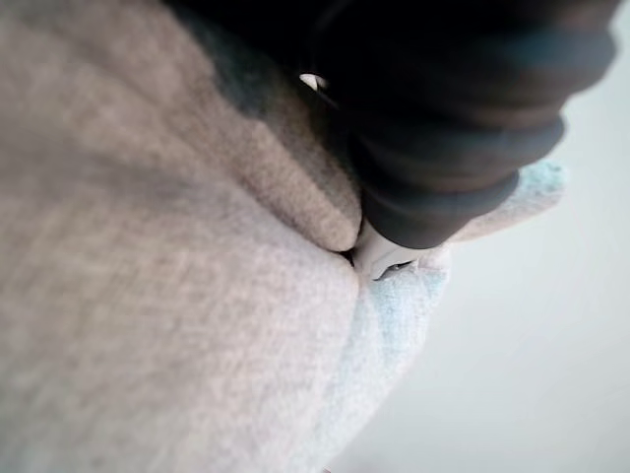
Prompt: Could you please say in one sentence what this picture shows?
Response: A dark, ridged gripper part with a pale tip is pressed against folded, light greyish fabric in front of a plain pale surface.

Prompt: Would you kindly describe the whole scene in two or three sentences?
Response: A close-up view shows soft, greyish-beige fabric with folds filling the left and lower part of the picture. A black, ribbed part comes down from the top, and its pale tip meets the fabric near the middle. The background on the right is plain and pale, and much of the image is blurry.

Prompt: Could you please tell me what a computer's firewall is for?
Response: Blocking unwanted network traffic

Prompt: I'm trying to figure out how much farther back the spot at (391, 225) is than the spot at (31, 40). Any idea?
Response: Roughly 2.6 cm

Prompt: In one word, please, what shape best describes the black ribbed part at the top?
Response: Cylindrical

